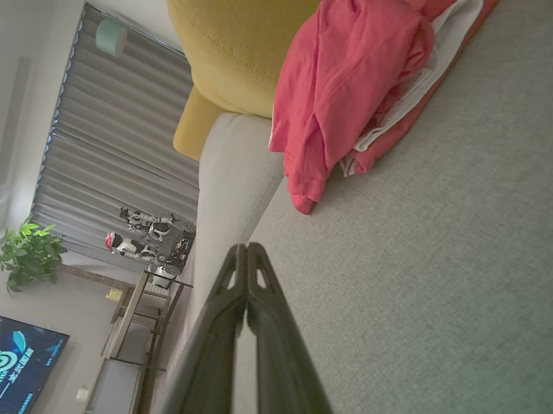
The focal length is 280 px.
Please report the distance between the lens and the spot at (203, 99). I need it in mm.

2632 mm

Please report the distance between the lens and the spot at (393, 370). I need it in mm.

158 mm

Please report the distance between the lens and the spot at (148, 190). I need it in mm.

3667 mm

